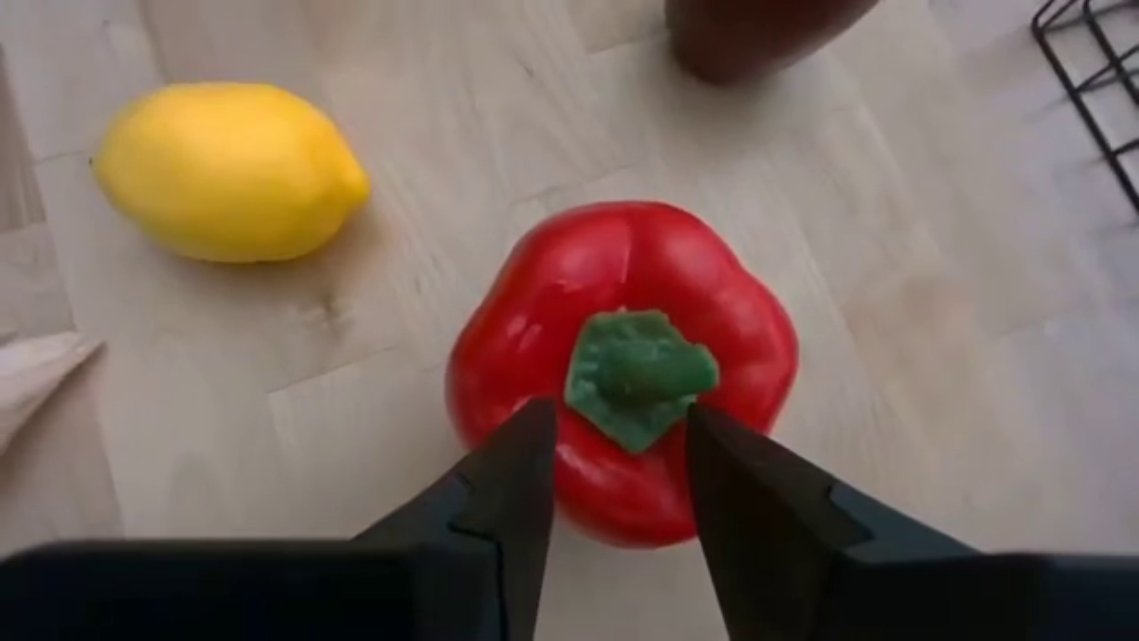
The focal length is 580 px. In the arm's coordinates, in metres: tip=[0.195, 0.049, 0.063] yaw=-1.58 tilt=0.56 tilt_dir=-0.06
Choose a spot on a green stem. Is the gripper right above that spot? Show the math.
Green stem: pixel (636, 371)
Going straight down, the gripper lands at: (625, 422)
Error right in the image: about 0.002 m
Error up in the image: about 0.009 m
Image right, in the arm's axes = (cos(yaw), sin(yaw)) = (cos(-1.58), sin(-1.58)) = (-0.009, -1.000)
Image up, in the arm's axes = (-sin(yaw), cos(yaw)) = (1.000, -0.009)
Move = error right * image right + error up * image up = 0.002 * (-0.009, -1.000) + 0.009 * (1.000, -0.009) = (0.009, -0.002) m
New position = tip + move = (0.195, 0.049) + (0.009, -0.002) = (0.204, 0.047) m
Length of the move = sqrt(0.009^2 + (-0.002)^2) = 0.009 m
Lined up (within 0.02 m)? 0.009 < 0.02, so yes
